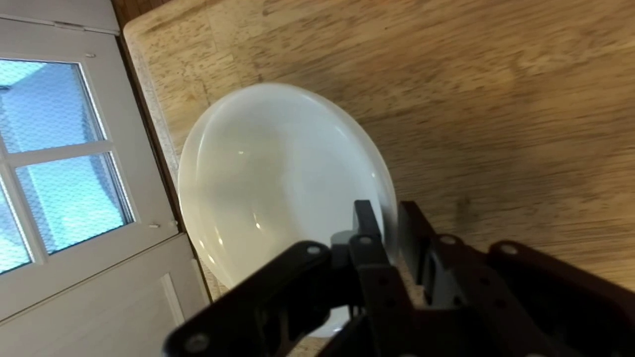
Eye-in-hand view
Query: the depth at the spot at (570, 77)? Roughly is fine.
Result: 17 cm.
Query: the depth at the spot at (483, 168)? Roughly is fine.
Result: 19 cm.
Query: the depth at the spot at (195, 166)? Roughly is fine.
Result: 21 cm.
